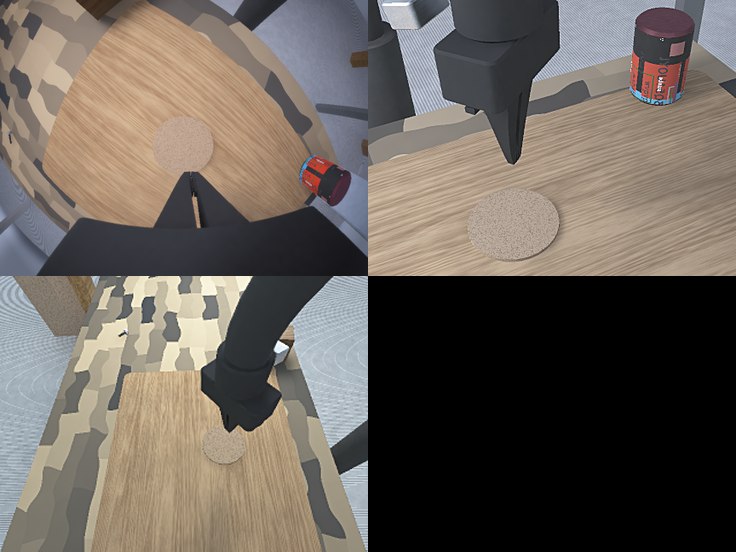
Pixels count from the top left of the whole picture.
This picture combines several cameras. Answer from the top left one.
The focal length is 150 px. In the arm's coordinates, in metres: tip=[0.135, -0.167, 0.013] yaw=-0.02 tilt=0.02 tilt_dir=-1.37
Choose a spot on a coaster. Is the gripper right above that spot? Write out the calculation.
Coaster: at (182, 145)
Spot straight below the gripper: (187, 149)
Gap right in the image ~ -0.007 m
Gap up in the image ~ 0.006 m
Image right, in the arm's axes = (cos(yaw), sin(yaw)) = (cos(-0.02), sin(-0.02)) = (1.000, -0.020)
Image up, in the arm's axes = (-sin(yaw), cos(yaw)) = (0.020, 1.000)
Move = gap right * image right + gap up * image up = -0.007 * (1.000, -0.020) + 0.006 * (0.020, 1.000) = (-0.007, 0.006) m
Goal = tip + move = (0.135, -0.167) + (-0.007, 0.006) = (0.128, -0.161) m
Length of the move = sqrt((-0.007)**2 + 0.006**2) = 0.009 m
Lined up (within 0.02 m)? 0.009 < 0.02, so yes
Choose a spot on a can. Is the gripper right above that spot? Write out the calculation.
Can: at (325, 179)
Spot straight below the gripper: (187, 149)
Gap right in the image ~ 0.253 m
Gap up in the image ~ -0.043 m
Image right, in the arm's axes = (cos(yaw), sin(yaw)) = (cos(-0.02), sin(-0.02)) = (1.000, -0.020)
Image up, in the arm's axes = (-sin(yaw), cos(yaw)) = (0.020, 1.000)
Move = gap right * image right + gap up * image up = 0.253 * (1.000, -0.020) + (-0.043) * (0.020, 1.000) = (0.252, -0.048) m
Goal = tip + move = (0.135, -0.167) + (0.252, -0.048) = (0.387, -0.215) m
Length of the move = sqrt(0.252**2 + (-0.048)**2) = 0.257 m
Lined up (within 0.02 m)? 0.257 >= 0.02, so no
